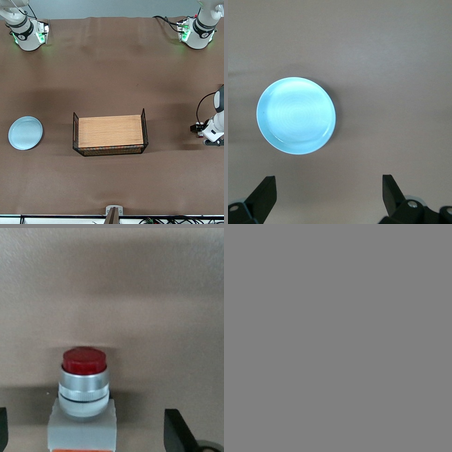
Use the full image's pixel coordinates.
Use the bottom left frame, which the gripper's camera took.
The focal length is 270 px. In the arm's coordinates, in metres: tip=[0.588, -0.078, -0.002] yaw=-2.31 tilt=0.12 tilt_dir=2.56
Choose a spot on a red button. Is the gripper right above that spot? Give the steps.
Red button: at (84, 360)
Where the gripper would land: (85, 423)
Error right in the picture ~ 0.001 m
Error up in the picture ~ 0.047 m
Picture right, in the arm's axes = (cos(yaw), sin(yaw)) = (cos(-2.31), sin(-2.31)) = (-0.674, -0.739)
Picture up, in the arm's axes = (-sin(yaw), cos(yaw)) = (0.739, -0.674)
Move = error right * picture right + error up * picture up = 0.001 * (-0.674, -0.739) + 0.047 * (0.739, -0.674) = (0.034, -0.032) m
Target = tip + move = (0.588, -0.078) + (0.034, -0.032) = (0.622, -0.110) m
Length of the move = sqrt(0.034**2 + (-0.032)**2) = 0.047 m
Lined up (within 0.02 m)? 0.047 >= 0.02, so no
